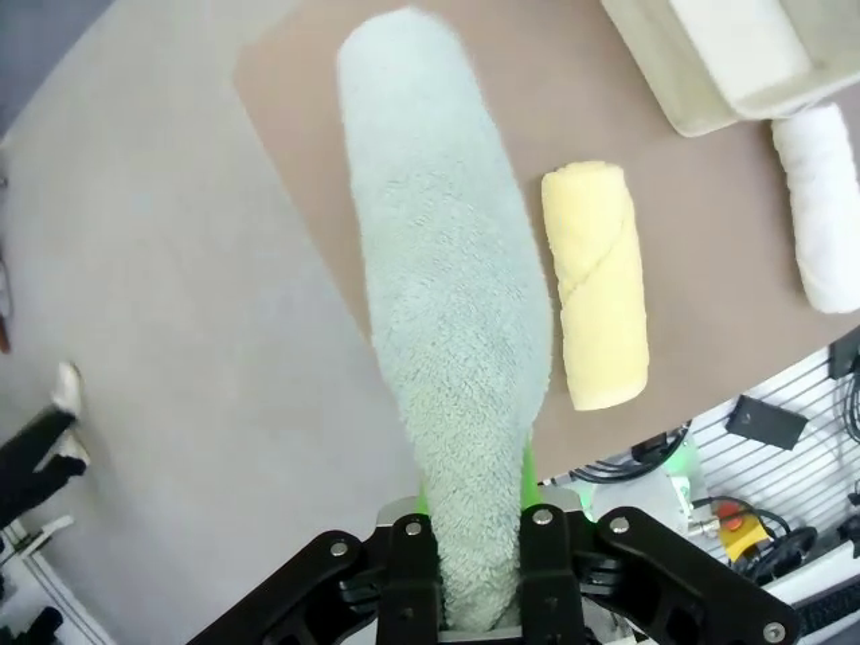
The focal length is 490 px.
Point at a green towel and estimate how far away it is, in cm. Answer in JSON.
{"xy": [450, 308], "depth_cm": 13.1}
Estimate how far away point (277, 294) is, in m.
1.468
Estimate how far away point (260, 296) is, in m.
1.478
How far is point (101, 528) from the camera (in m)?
2.076
